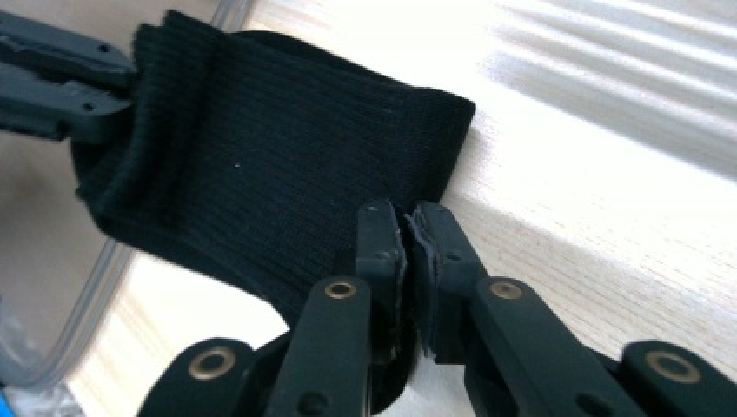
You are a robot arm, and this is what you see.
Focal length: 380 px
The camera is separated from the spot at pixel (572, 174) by eleven centimetres.
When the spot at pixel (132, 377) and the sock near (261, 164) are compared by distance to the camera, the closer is the sock near (261, 164).
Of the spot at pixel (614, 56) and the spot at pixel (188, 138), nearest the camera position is the spot at pixel (614, 56).
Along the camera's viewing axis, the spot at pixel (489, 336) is six centimetres out.
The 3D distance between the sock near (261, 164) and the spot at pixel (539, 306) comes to nine centimetres.
